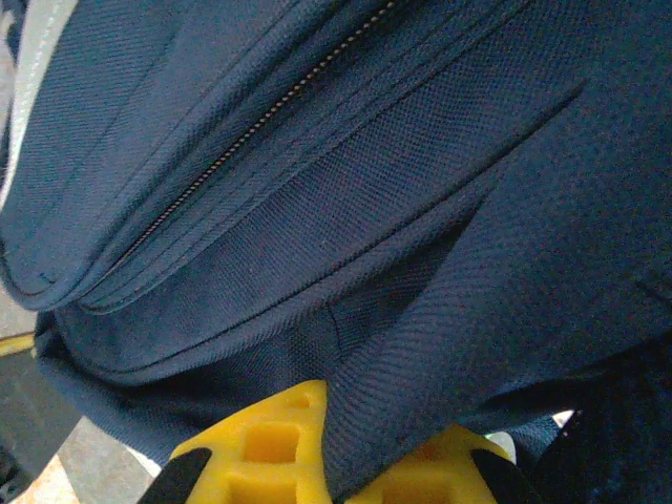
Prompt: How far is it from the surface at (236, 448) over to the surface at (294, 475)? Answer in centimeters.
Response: 1.1 centimetres

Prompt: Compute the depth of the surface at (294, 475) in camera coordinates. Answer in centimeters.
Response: 5.8 centimetres

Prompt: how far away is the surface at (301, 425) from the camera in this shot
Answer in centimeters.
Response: 7.1 centimetres

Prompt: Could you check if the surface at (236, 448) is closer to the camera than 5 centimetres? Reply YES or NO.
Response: NO

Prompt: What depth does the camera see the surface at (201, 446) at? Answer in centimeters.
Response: 6.4 centimetres

